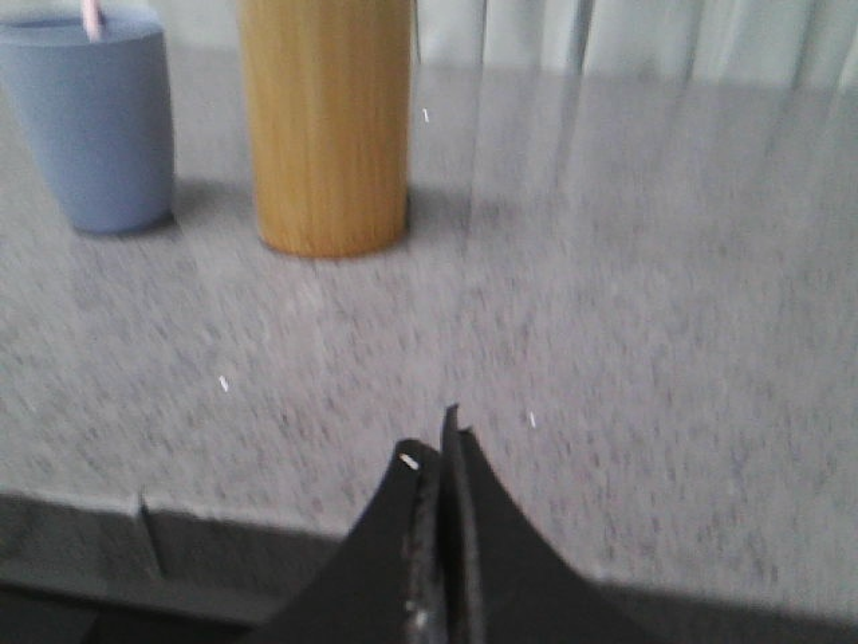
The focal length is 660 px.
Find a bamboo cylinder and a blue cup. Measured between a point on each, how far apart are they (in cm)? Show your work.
Bamboo cylinder: at (325, 128), depth: about 29.4 cm
Blue cup: at (93, 128), depth: about 31.0 cm
Gap in the image plane: about 11.0 cm
Depth gap = 31.0 - 29.4 = 1.6 cm
Total distance = sqrt(gap in the image plane^2 + depth gap^2) = sqrt(11.0^2 + 1.6^2) = 11.1 cm
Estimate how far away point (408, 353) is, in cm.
26.7
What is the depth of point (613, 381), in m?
0.256
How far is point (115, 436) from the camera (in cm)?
22.3
